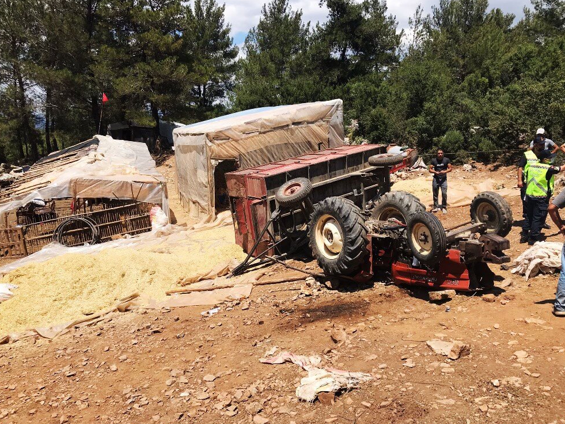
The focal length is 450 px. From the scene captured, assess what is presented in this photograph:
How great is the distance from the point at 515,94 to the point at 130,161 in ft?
45.5

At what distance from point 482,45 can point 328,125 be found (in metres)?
11.8

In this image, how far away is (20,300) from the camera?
303 inches

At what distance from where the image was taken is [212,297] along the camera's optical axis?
23.9 feet

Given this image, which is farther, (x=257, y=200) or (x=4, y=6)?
(x=4, y=6)

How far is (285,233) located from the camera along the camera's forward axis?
866 cm

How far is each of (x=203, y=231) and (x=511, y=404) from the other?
9.37m

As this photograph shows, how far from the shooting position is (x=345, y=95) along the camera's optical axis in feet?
85.2

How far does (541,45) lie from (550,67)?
5.37 metres

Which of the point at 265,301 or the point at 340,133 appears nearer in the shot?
the point at 265,301

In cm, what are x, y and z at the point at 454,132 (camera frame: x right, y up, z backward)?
(640, 295, -1678)

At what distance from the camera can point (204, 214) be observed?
14.0 meters

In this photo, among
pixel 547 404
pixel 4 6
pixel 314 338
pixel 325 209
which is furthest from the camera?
pixel 4 6

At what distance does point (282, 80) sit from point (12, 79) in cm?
1576

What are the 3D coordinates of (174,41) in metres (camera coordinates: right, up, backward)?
(-6.00, 9.47, -24.84)

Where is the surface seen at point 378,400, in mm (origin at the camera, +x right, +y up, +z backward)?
(809, -1583, -3793)

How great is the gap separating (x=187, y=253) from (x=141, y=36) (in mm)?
18824

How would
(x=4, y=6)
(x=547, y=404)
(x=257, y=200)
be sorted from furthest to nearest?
(x=4, y=6)
(x=257, y=200)
(x=547, y=404)

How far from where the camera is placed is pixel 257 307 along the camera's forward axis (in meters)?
6.64

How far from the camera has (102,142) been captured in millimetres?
20954

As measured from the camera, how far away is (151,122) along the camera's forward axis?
26514mm

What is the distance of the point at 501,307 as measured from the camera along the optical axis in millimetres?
5178

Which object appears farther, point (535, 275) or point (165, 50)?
point (165, 50)
